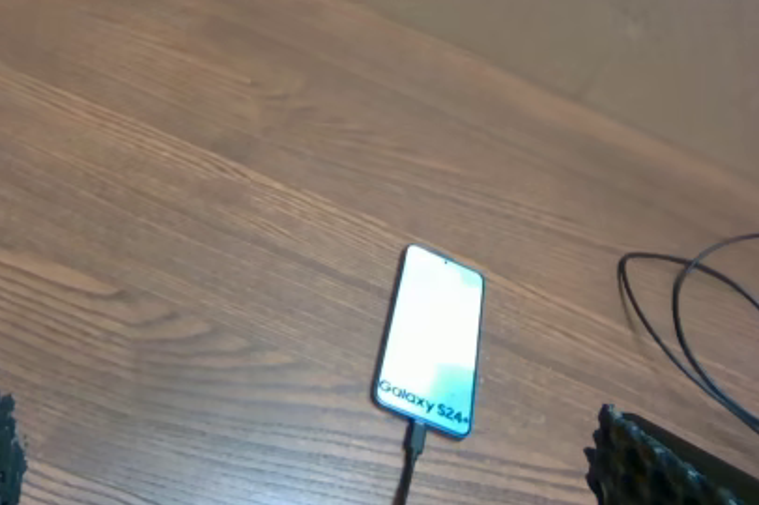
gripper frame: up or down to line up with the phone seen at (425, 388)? down
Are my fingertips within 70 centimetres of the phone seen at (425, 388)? yes
